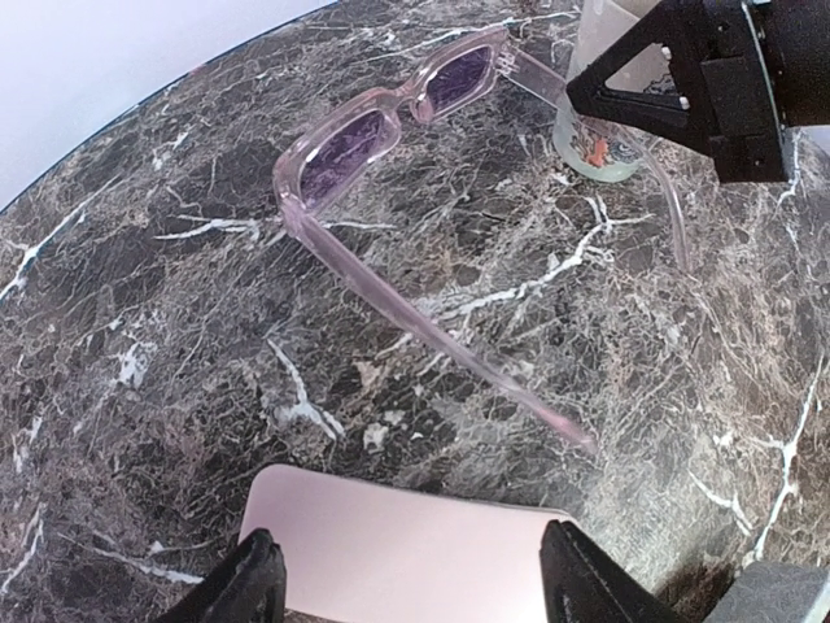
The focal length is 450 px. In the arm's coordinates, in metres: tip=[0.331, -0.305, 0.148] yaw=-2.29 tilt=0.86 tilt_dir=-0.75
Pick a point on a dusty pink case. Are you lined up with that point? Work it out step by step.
Dusty pink case: pixel (376, 554)
Going straight down, the gripper lands at: (406, 531)
Error right in the image ≈ -0.013 m
Error up in the image ≈ -0.011 m
Image right, in the arm's axes = (cos(yaw), sin(yaw)) = (cos(-2.29), sin(-2.29)) = (-0.659, -0.752)
Image up, in the arm's axes = (-sin(yaw), cos(yaw)) = (0.752, -0.659)
Move = error right × image right + error up × image up = -0.013 × (-0.659, -0.752) + (-0.011) × (0.752, -0.659) = (0.000, 0.017) m
Goal = tip + move = (0.331, -0.305) + (0.000, 0.017) = (0.331, -0.288) m
Length of the move = √(0.000² + 0.017²) = 0.017 m
Lined up (within 0.02 m)? 0.017 < 0.02, so yes
